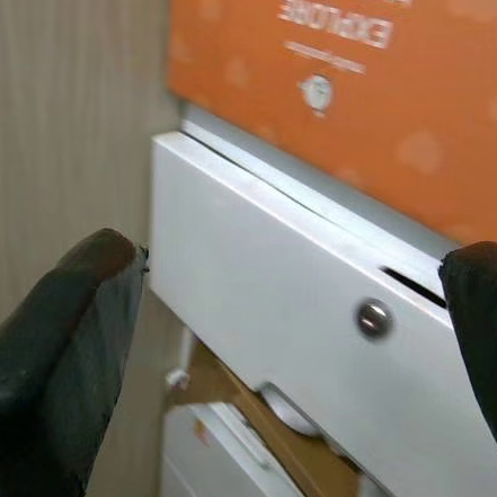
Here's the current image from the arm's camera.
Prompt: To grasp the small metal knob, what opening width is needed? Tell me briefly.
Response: Roughly 19 mm.

